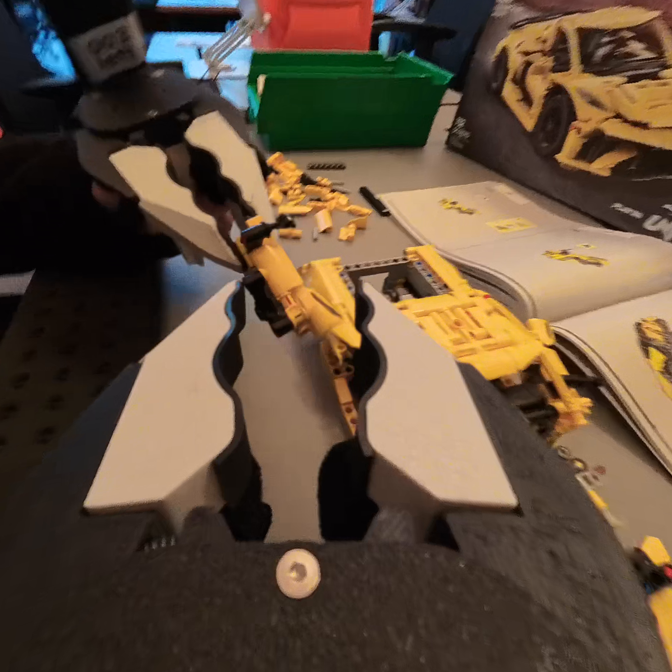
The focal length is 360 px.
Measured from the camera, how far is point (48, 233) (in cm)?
27.5

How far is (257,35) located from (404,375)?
4.223 feet

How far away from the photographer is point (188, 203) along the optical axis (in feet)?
0.561

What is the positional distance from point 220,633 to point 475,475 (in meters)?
0.048

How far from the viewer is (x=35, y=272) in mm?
285

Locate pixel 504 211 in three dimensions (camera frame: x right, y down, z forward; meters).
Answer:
(0.201, -0.153, 0.456)

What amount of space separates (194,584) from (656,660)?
59mm

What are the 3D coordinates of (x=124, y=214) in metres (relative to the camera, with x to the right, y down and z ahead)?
(-0.164, -0.094, 0.263)

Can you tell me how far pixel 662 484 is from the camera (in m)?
0.226

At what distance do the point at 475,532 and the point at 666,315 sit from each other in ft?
1.040

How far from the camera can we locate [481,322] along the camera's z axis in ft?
0.680

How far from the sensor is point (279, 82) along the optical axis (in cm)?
47.7

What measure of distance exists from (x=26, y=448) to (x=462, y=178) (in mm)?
564

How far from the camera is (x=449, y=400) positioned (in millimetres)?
85

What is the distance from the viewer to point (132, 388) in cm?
8.2

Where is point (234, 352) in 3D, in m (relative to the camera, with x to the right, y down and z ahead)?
(-0.029, 0.004, 0.102)

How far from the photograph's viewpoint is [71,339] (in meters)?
0.229

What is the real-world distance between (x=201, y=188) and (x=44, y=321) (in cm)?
14.7
